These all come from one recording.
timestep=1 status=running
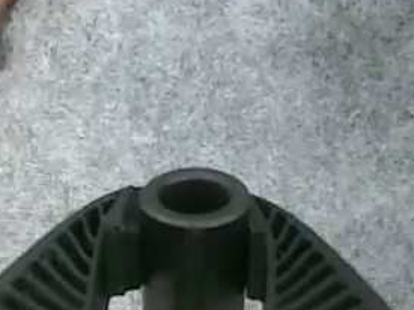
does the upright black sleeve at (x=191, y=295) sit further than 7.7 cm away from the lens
Yes
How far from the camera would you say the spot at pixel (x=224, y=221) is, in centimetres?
~11.6 cm
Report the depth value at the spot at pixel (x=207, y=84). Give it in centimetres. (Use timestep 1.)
~20.5 cm
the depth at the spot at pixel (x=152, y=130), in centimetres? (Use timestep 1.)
~20.9 cm
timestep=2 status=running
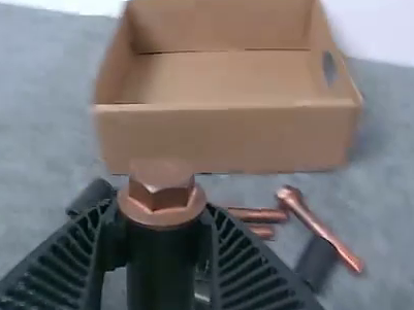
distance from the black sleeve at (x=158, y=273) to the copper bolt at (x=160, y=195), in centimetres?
~2.3 cm
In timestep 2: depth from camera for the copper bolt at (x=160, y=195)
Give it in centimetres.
~11.3 cm
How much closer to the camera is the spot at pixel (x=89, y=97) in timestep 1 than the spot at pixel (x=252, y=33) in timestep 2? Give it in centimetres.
25.2 cm
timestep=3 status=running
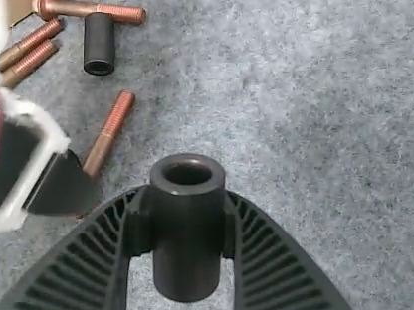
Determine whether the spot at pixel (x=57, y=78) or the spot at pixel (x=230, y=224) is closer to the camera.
The spot at pixel (x=230, y=224)
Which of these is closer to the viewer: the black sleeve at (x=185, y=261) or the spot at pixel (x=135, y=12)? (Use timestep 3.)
The black sleeve at (x=185, y=261)
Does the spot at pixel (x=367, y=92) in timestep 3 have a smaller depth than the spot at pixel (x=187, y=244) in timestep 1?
No
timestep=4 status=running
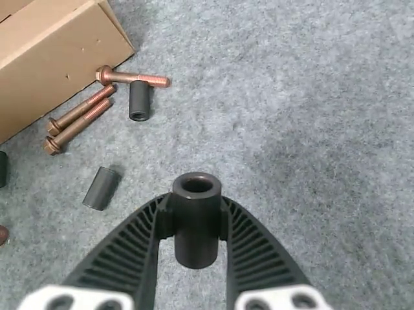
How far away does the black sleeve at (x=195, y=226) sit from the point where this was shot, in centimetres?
~11.8 cm
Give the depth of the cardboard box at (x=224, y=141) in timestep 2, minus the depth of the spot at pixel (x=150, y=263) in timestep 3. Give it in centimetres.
9.9 cm
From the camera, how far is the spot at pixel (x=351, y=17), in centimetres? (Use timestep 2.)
~47.3 cm
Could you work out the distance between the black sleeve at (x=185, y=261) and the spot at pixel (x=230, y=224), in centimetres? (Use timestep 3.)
~1.6 cm
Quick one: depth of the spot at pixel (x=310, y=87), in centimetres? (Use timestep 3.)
~23.1 cm
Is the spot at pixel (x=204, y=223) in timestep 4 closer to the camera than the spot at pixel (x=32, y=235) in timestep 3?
Yes
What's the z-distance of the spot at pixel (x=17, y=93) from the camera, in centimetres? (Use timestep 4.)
~26.3 cm
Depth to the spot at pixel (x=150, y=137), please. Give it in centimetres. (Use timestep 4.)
~26.3 cm
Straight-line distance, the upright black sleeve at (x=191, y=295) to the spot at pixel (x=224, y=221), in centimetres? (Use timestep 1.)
~1.6 cm
